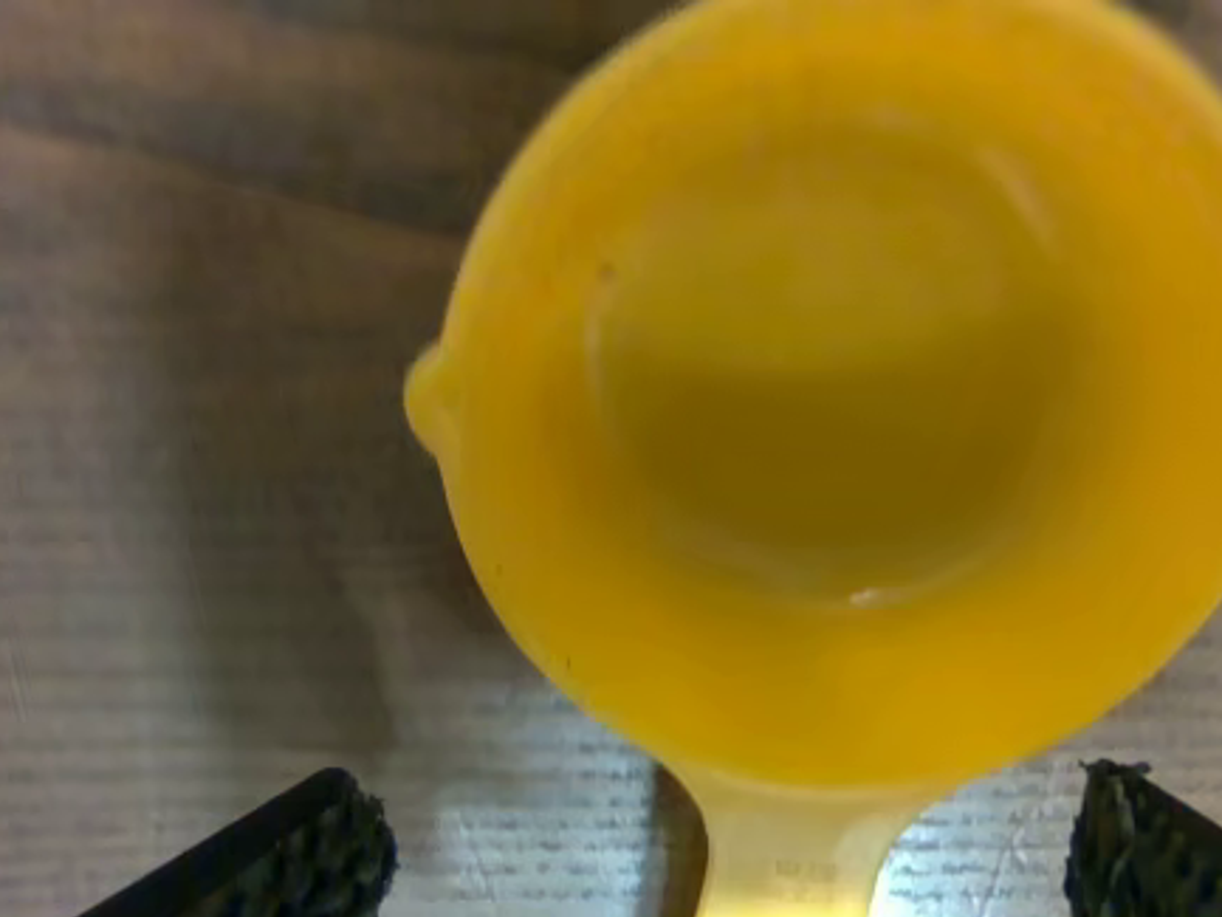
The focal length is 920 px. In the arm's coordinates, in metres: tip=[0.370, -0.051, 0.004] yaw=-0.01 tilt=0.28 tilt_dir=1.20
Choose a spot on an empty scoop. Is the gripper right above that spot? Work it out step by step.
Empty scoop: at (859, 396)
Going straight down, the gripper lands at: (725, 823)
Offset right in the picture ~ 0.015 m
Offset up in the picture ~ 0.044 m
Picture right, in the arm's axes = (cos(yaw), sin(yaw)) = (cos(-0.01), sin(-0.01)) = (1.000, -0.010)
Picture up, in the arm's axes = (-sin(yaw), cos(yaw)) = (0.010, 1.000)
Move = offset right * picture right + offset up * picture up = 0.015 * (1.000, -0.010) + 0.044 * (0.010, 1.000) = (0.015, 0.044) m
Target = tip + move = (0.370, -0.051) + (0.015, 0.044) = (0.385, -0.007) m
Length of the move = sqrt(0.015**2 + 0.044**2) = 0.046 m
Lined up (within 0.02 m)? 0.046 >= 0.02, so no
